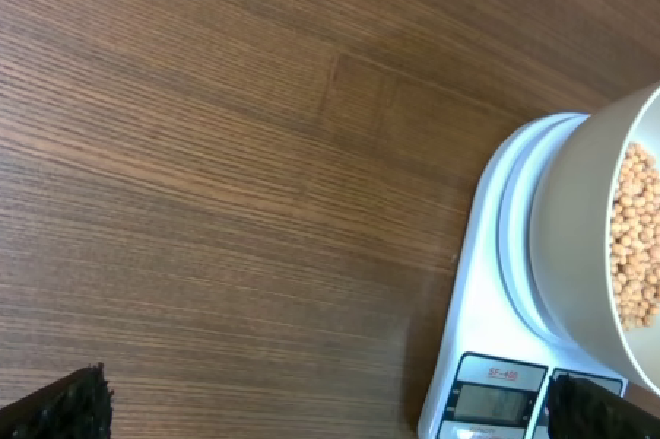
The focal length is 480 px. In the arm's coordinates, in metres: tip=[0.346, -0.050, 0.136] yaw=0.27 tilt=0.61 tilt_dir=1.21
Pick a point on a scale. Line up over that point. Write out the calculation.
Scale: at (507, 346)
Spot straight below the gripper: (224, 303)
Gap right in the picture ≈ 0.156 m
Gap up in the picture ≈ -0.028 m
Picture right, in the arm's axes = (cos(yaw), sin(yaw)) = (cos(0.27), sin(0.27)) = (0.964, 0.267)
Picture up, in the arm's axes = (-sin(yaw), cos(yaw)) = (-0.267, 0.964)
Move = gap right · picture right + gap up · picture up = 0.156 · (0.964, 0.267) + (-0.028) · (-0.267, 0.964) = (0.158, 0.015) m
Goal = tip + move = (0.346, -0.050) + (0.158, 0.015) = (0.504, -0.035) m
Distance to move = √(0.158² + 0.015²) = 0.159 m
Lined up already (within 0.02 m)? 0.159 ≥ 0.02, so no
